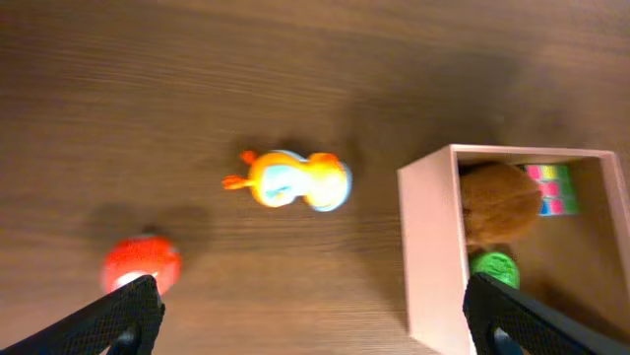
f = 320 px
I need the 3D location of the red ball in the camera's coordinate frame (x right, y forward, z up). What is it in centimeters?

[-14.2, 26.3, -6.4]

